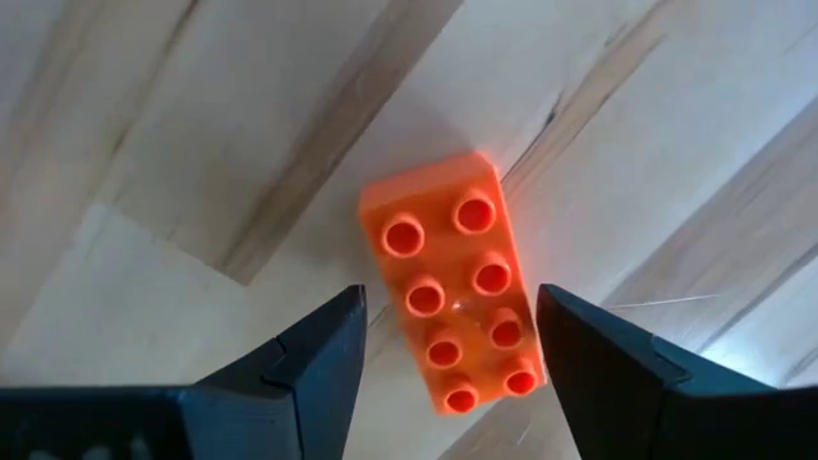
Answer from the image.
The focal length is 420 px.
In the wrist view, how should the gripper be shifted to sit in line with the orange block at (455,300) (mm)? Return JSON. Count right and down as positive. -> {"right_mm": -1, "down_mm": -4}
